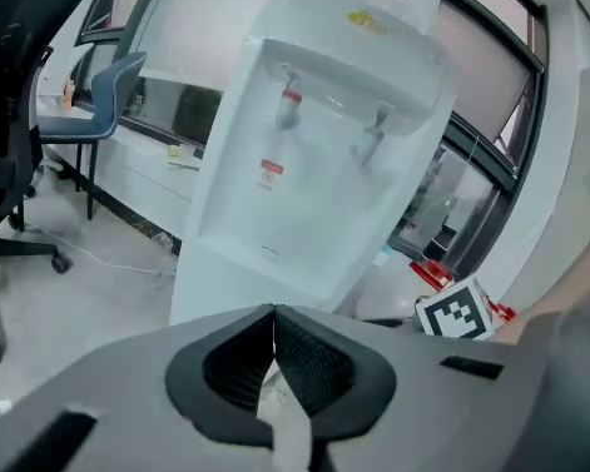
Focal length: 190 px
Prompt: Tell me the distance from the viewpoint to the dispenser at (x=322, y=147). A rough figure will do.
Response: about 10 inches

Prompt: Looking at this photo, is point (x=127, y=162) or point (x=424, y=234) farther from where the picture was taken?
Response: point (x=424, y=234)

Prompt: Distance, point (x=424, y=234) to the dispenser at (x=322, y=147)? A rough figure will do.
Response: about 49 inches

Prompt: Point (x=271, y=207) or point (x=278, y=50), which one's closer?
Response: point (x=278, y=50)

